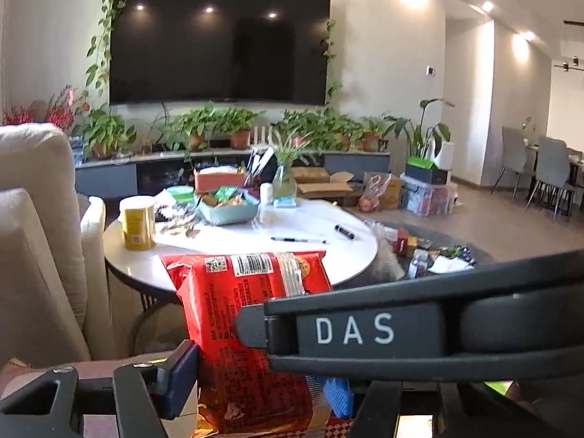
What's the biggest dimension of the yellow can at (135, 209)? 135 mm
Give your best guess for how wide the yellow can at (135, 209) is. 81 mm
